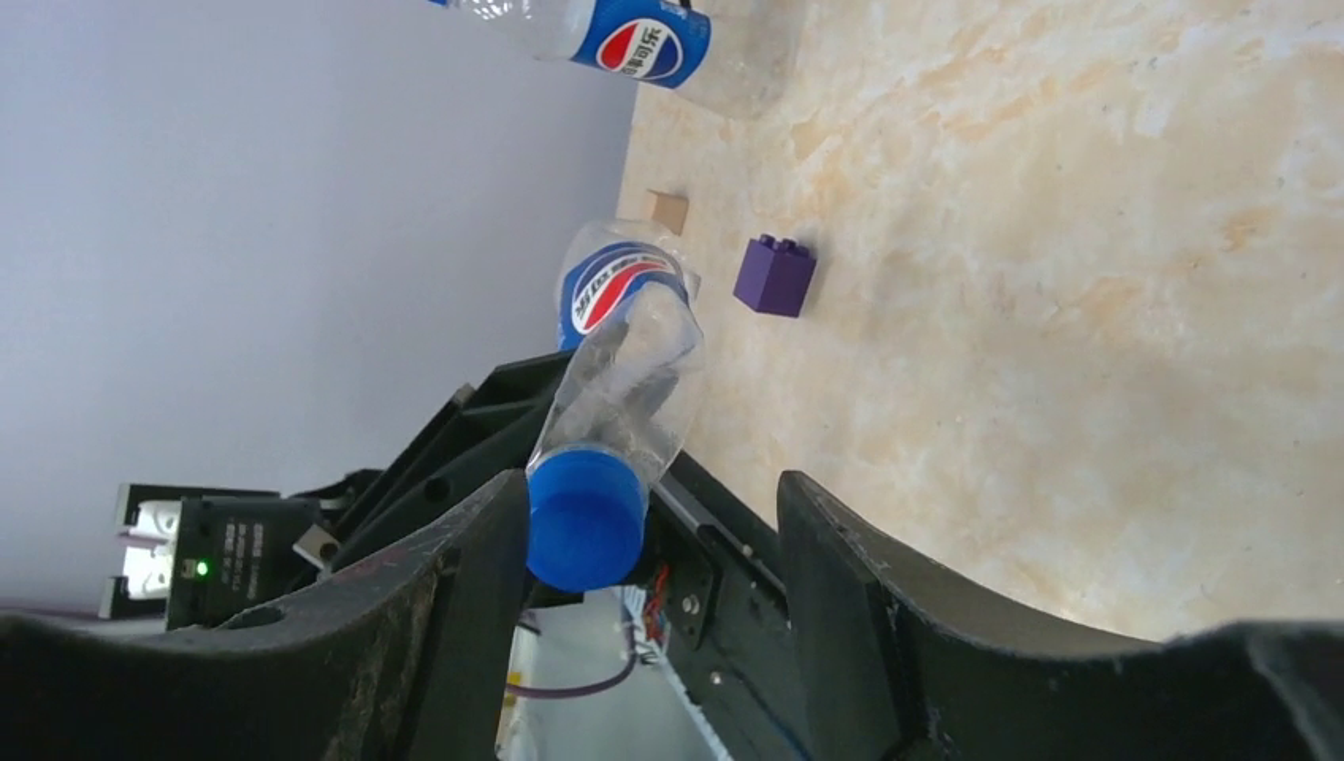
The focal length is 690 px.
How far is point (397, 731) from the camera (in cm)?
7.3
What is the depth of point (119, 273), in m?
0.614
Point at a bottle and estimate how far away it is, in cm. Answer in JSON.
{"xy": [628, 395], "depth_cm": 19.7}
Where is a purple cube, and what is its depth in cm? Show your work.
Pixel: (777, 270)
Edge pixels: (762, 313), (787, 239)
Size in pixels = sqrt((787 - 762)**2 + (313 - 239)**2) = 78 px
Real size ~ 4.6 cm
Distance from the camera = focal length * real size / size in pixels = 690 * 4.6 / 78 = 40.7 cm
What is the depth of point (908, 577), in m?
0.087
